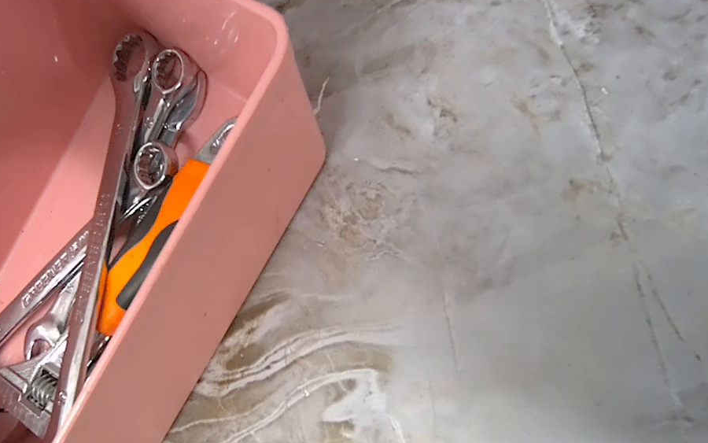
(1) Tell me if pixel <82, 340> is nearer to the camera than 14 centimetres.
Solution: No.
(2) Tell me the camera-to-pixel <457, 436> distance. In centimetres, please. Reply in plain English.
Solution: About 21.0 centimetres from the camera.
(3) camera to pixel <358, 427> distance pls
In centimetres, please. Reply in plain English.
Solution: Approximately 21.9 centimetres.
